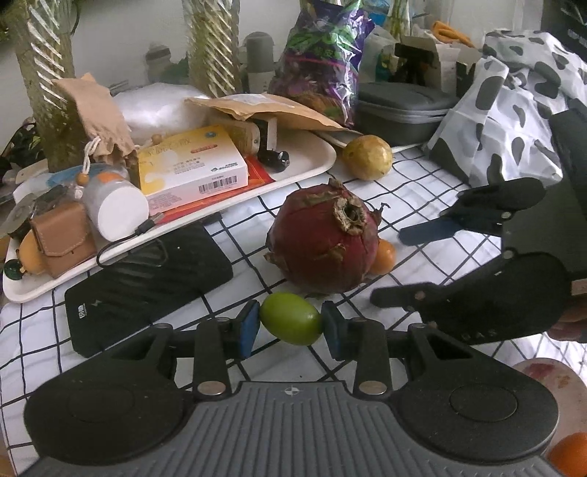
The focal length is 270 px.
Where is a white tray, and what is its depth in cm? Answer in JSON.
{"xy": [312, 165], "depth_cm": 31.5}
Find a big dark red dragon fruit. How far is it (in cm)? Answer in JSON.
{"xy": [325, 242], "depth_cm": 16.1}
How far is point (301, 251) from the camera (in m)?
0.166
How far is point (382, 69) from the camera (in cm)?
44.9
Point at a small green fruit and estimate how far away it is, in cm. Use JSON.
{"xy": [291, 318], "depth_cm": 13.8}
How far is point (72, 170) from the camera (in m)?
0.249
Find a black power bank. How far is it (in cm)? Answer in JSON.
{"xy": [147, 279], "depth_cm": 19.3}
